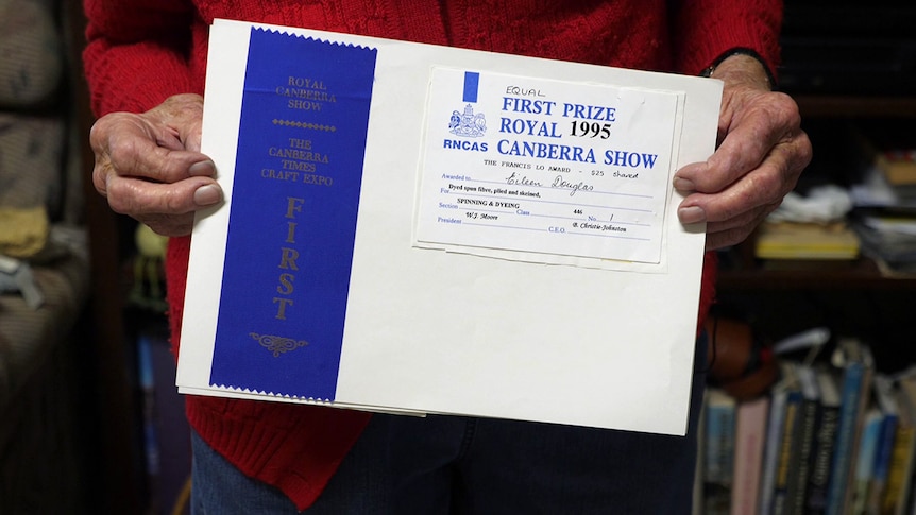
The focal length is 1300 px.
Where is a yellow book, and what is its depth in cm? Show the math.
Pixel: (807, 241)
Endpoints: (757, 240), (859, 242)
Apparent span = sqrt((859 - 757)^2 + (242 - 240)^2) = 102 px
True span ≈ 12.0 cm
Distance = focal length * true span / apparent span = 1300 * 12.0 / 102 = 152.9 cm
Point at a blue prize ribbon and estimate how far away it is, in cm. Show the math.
Pixel: (293, 217)
Endpoints: (271, 392), (309, 38)
Apparent span = sqrt((309 - 271)^2 + (392 - 38)^2) = 356 px
True span ≈ 20.7 cm
Distance = focal length * true span / apparent span = 1300 * 20.7 / 356 = 75.6 cm
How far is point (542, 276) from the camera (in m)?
0.771
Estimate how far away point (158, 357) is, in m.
1.703
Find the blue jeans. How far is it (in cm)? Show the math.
Pixel: (480, 469)
Endpoints: (196, 486), (693, 461)
Apparent span = sqrt((693 - 196)^2 + (486 - 461)^2) = 498 px
True span ≈ 33.0 cm
Distance = focal length * true span / apparent span = 1300 * 33.0 / 498 = 86.1 cm
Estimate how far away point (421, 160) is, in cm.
75.6
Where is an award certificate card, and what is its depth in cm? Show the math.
Pixel: (444, 233)
Endpoints: (202, 211), (699, 262)
Apparent span = sqrt((699 - 202)^2 + (262 - 211)^2) = 500 px
True span ≈ 29.2 cm
Distance = focal length * true span / apparent span = 1300 * 29.2 / 500 = 75.9 cm
